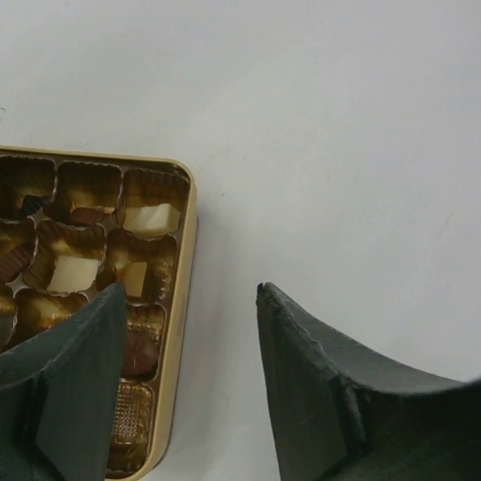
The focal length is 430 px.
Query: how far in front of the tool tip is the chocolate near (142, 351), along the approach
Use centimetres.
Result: 2.9cm or so.
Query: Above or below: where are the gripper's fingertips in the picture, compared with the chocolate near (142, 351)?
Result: In the picture, the gripper's fingertips are above the chocolate near (142, 351).
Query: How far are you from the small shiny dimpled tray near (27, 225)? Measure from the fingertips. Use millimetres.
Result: 154mm, roughly.
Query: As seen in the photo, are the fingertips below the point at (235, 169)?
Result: Yes.
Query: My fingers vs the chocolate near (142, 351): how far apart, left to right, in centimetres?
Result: My estimate is 2.9cm left.
